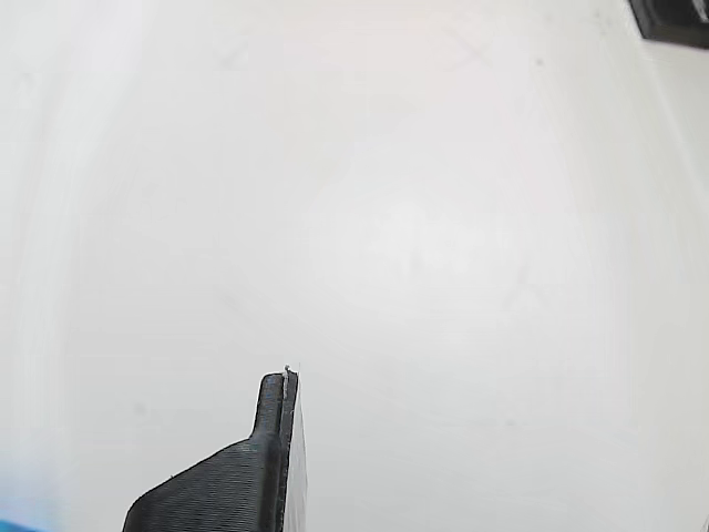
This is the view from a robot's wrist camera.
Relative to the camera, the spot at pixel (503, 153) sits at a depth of 0.299 meters.
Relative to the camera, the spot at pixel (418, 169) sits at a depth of 0.293 meters.
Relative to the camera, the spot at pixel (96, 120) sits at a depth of 0.292 meters.
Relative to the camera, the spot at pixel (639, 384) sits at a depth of 0.266 meters.
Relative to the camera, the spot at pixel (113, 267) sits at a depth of 0.268 meters.
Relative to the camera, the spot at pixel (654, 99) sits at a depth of 0.318 meters.
